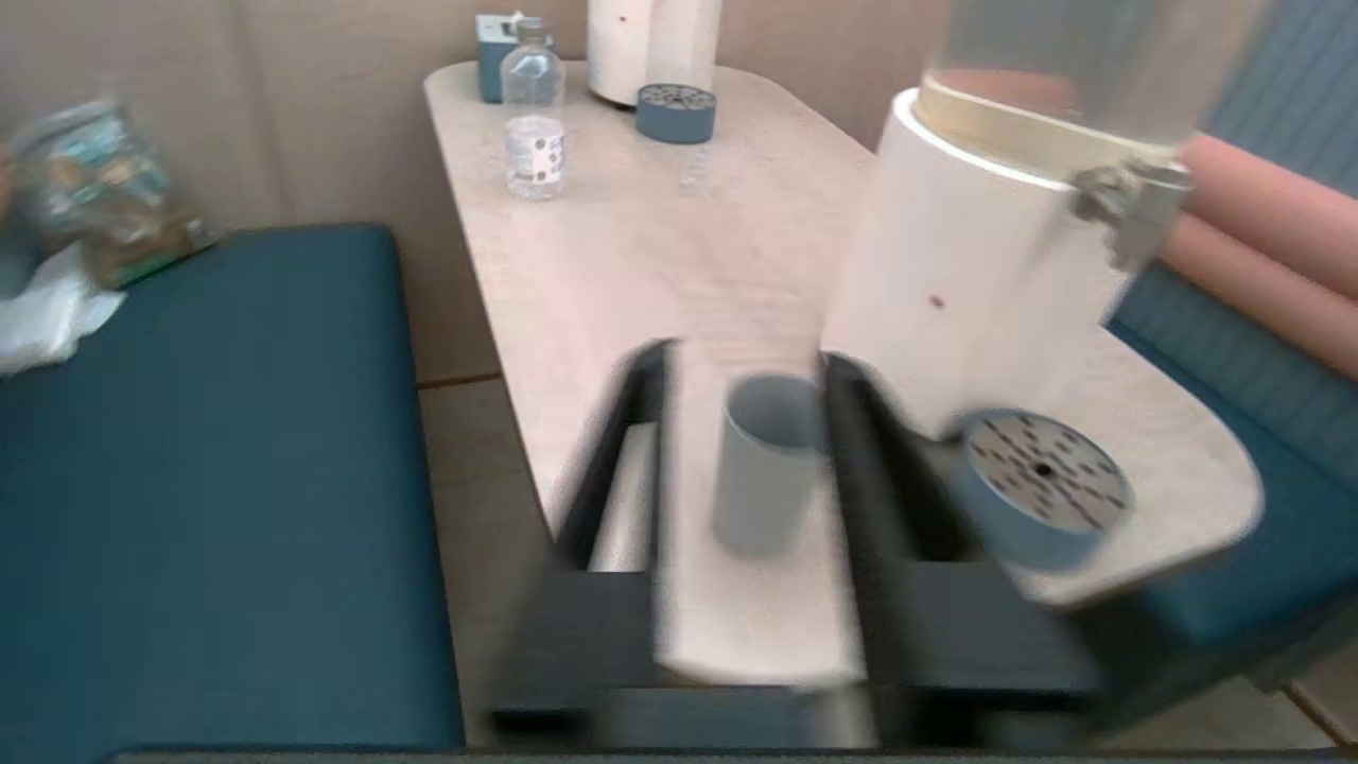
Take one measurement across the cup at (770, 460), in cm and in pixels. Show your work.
Real size ≈ 12.3 cm
Opposite edges: (759, 556), (780, 375)
Size in the image = √((780 − 759)² + (556 − 375)²) = 182 px
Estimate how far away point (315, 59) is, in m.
1.200
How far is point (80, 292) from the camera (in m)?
1.054
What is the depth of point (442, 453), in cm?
152.4
